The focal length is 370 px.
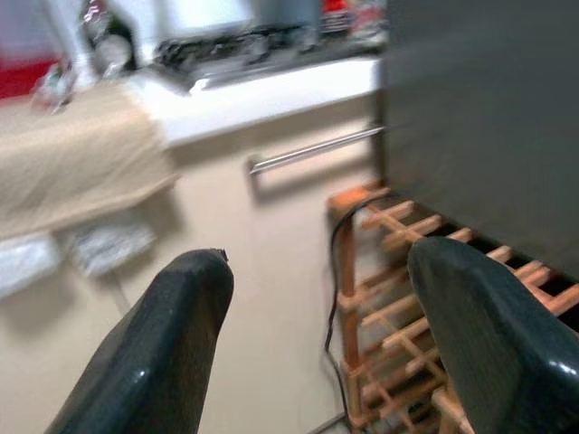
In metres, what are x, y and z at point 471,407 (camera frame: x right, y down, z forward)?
(0.037, 0.038, 0.074)

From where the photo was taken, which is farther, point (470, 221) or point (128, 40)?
point (128, 40)

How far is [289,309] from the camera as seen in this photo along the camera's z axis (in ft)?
1.860

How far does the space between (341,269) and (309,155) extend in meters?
0.191

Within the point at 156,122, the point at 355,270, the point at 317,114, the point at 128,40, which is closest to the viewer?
the point at 156,122

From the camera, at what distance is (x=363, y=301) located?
0.583 m

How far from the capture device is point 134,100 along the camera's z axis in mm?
435

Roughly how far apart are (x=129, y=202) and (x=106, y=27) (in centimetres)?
46.1

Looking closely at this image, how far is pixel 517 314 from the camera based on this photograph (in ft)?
0.207

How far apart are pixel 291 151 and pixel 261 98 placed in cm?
7.7

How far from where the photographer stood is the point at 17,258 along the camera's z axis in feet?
1.107

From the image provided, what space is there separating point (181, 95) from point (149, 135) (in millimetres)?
92

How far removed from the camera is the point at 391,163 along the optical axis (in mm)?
475

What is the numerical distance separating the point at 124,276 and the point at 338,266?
0.296 metres

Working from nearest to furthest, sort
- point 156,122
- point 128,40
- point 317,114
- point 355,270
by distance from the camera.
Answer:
1. point 156,122
2. point 317,114
3. point 355,270
4. point 128,40

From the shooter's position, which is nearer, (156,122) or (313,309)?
(156,122)

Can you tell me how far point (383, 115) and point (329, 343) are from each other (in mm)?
394

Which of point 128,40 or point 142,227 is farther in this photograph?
point 128,40

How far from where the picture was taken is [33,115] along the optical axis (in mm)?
437

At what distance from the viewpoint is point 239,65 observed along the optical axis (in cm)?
45.6

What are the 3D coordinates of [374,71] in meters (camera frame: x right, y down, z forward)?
(0.102, -0.176, 0.441)

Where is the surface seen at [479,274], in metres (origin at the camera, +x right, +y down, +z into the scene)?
(0.038, 0.011, 0.073)

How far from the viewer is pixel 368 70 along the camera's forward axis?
437mm
